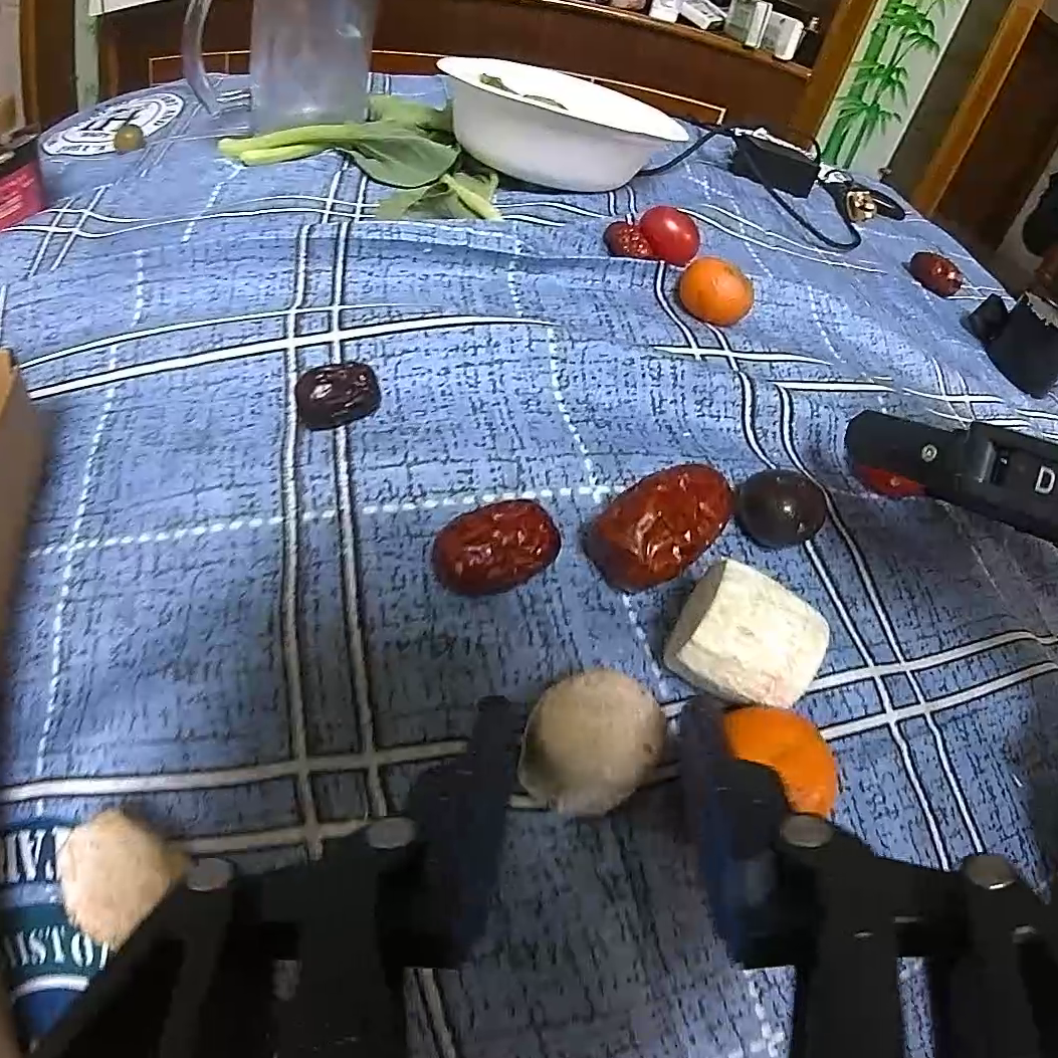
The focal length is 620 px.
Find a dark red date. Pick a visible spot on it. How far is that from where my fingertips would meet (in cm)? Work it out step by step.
Where the fingertips would meet: at (596, 712), depth ≈ 13.1 cm
Dark red date: at (491, 549), depth ≈ 14.5 cm
Forward = object depth - fingertip depth = 14.5 - 13.1 = 1.4 cm
Right of the fingertips ≈ -2.5 cm
Down from the fingertips ≈ -3.5 cm
Distance = √(forward² + right² + down²) = √(1.4² + (-2.5)² + (-3.5)²) = 4.5 cm
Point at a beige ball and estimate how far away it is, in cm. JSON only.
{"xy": [592, 738], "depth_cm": 11.7}
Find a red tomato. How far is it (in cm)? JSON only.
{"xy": [670, 231], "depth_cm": 26.7}
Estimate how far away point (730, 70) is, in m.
0.677
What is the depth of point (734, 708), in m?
0.139
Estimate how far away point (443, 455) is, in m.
0.175
